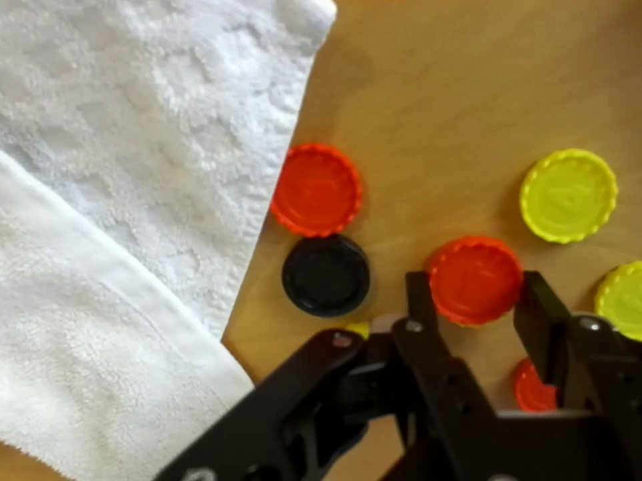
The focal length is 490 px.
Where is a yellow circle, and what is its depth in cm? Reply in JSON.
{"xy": [570, 191], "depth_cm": 16.5}
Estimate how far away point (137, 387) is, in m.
0.18
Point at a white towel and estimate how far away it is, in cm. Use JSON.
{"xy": [133, 95], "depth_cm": 13.5}
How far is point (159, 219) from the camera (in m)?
0.17
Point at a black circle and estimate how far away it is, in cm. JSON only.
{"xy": [326, 268], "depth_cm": 17.4}
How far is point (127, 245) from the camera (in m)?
0.17
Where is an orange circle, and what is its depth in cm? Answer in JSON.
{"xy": [314, 206], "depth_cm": 16.6}
